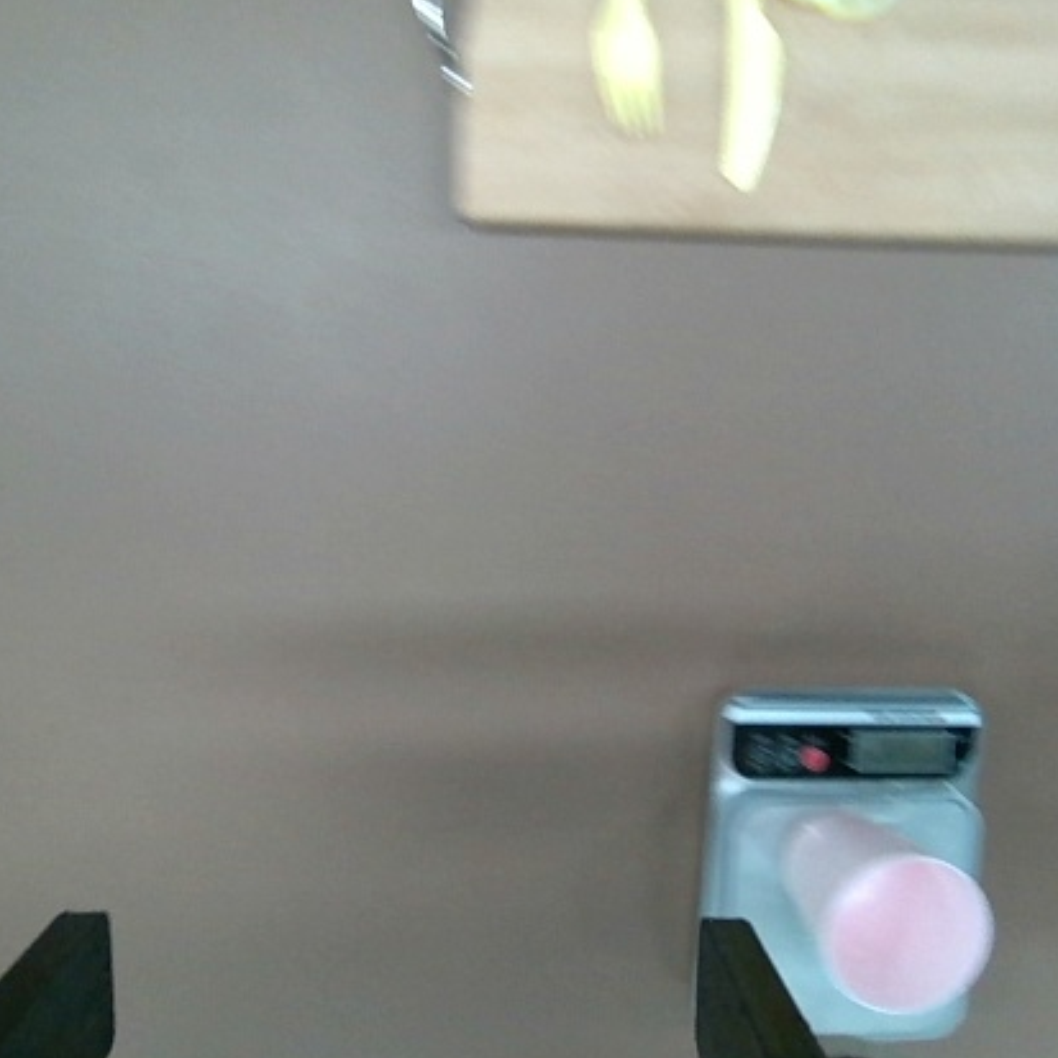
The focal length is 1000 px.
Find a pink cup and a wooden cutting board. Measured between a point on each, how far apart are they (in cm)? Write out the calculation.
Pink cup: pixel (892, 928), depth ~ 45.1 cm
Wooden cutting board: pixel (974, 142), depth ~ 49.5 cm
Difference in the image plane ~ 38.4 cm
Depth difference = 49.5 - 45.1 = 4.4 cm
Distance = sqrt(difference in the image plane**2 + depth difference**2) = sqrt(38.4**2 + 4.4**2) = 38.7 cm
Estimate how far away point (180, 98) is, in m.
0.47
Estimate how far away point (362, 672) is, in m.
0.53
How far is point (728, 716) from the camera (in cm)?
52.7
